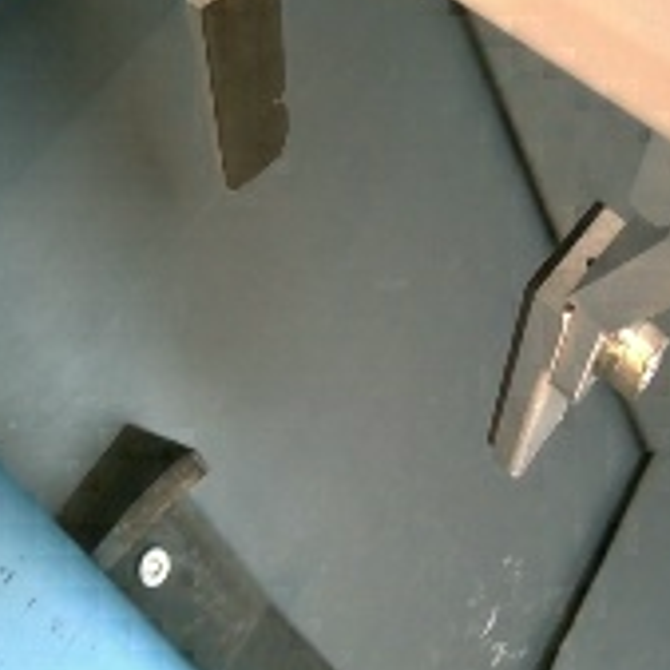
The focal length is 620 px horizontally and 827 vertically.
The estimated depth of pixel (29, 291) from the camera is 207 mm.
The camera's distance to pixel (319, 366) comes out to 261 mm.
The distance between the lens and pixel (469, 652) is 302 mm.
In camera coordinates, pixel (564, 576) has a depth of 338 mm.
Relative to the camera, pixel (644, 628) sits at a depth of 323 mm.
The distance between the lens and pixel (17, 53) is 207 mm.
